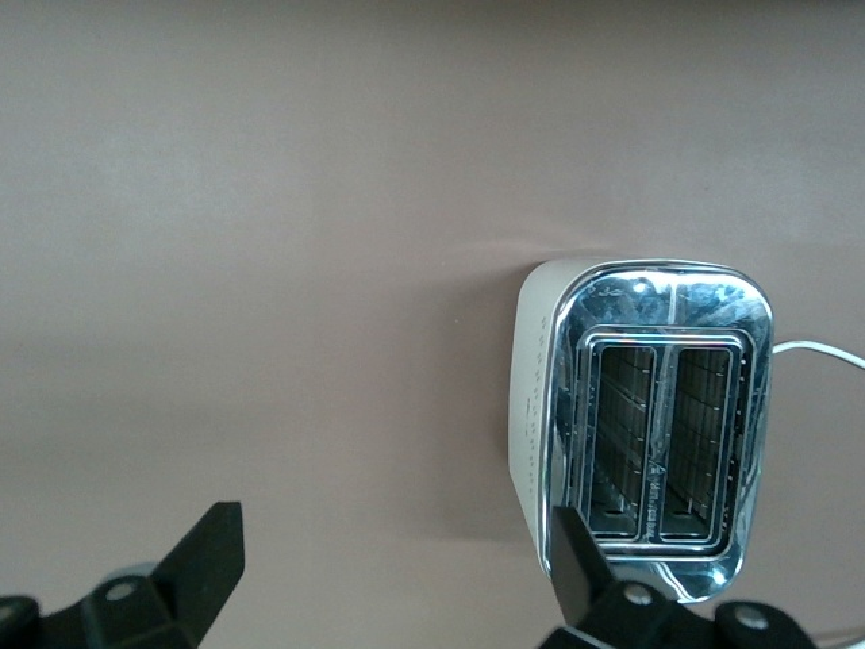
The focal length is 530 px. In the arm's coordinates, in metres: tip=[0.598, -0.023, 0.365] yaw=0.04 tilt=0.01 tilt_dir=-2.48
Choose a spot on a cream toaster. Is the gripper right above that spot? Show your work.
Cream toaster: at (664, 304)
Going straight down, the gripper lands at: (423, 342)
Offset right in the picture: about 0.161 m
Offset up in the picture: about 0.050 m
Picture right, in the arm's axes = (cos(yaw), sin(yaw)) = (cos(0.04), sin(0.04)) = (0.999, 0.040)
Picture up, in the arm's axes = (-sin(yaw), cos(yaw)) = (-0.040, 0.999)
Move = offset right * picture right + offset up * picture up = 0.161 * (0.999, 0.040) + 0.050 * (-0.040, 0.999) = (0.159, 0.056) m
New position = tip + move = (0.598, -0.023) + (0.159, 0.056) = (0.757, 0.033) m
Distance to move = sqrt(0.159^2 + 0.056^2) = 0.169 m
Lined up (within 0.02 m)? 0.169 >= 0.02, so no
